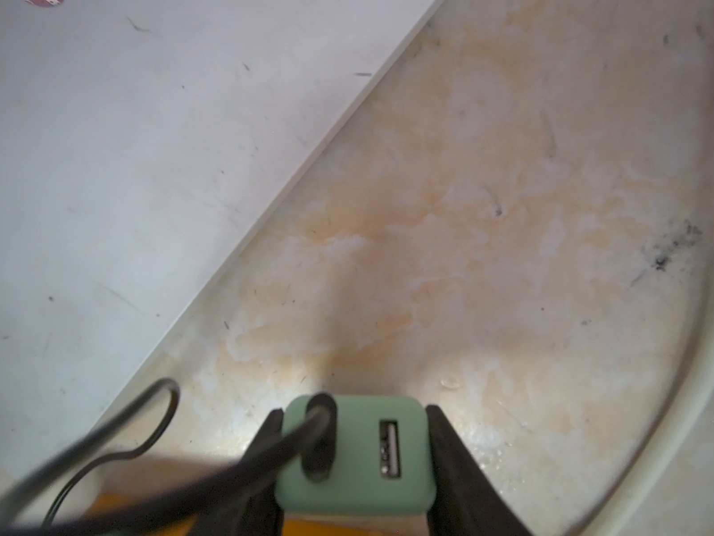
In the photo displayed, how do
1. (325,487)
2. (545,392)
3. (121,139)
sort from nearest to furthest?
(325,487), (121,139), (545,392)

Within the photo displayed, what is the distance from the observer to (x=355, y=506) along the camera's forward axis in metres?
0.076

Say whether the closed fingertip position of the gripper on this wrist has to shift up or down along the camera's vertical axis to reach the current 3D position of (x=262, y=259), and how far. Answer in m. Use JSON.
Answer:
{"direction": "up", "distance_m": 0.053}

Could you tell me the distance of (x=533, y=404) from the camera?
124 millimetres

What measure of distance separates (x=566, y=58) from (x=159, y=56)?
142 millimetres

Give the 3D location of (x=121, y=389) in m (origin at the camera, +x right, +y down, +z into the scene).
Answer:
(-0.090, 0.043, 0.112)

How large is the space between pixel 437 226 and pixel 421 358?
0.050 meters

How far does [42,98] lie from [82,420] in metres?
0.110

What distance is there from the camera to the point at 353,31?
0.312 feet

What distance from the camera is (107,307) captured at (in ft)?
0.354

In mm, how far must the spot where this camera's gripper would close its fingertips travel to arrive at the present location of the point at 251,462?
34

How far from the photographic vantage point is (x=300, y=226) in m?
0.118

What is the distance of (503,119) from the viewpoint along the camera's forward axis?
0.112 m

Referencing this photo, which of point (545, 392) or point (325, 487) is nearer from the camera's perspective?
point (325, 487)

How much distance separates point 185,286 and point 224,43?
7.7cm

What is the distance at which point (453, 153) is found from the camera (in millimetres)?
114

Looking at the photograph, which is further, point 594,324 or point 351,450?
point 594,324

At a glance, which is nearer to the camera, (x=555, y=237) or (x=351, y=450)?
(x=351, y=450)

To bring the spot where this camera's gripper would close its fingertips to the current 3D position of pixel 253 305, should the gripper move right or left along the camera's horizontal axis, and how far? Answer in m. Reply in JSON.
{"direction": "left", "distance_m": 0.041}

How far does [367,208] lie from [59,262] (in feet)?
0.374

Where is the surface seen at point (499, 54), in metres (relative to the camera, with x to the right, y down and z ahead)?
(0.052, -0.072, 0.109)

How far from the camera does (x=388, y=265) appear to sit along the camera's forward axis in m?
0.119

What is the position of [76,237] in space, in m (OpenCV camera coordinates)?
(-0.100, -0.010, 0.105)

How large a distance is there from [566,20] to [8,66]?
0.195 m

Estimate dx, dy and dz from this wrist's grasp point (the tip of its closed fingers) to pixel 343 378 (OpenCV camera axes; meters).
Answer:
(-0.004, -0.007, 0.030)

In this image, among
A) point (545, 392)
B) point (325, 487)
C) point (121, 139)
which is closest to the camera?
point (325, 487)

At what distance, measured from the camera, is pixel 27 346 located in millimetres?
111
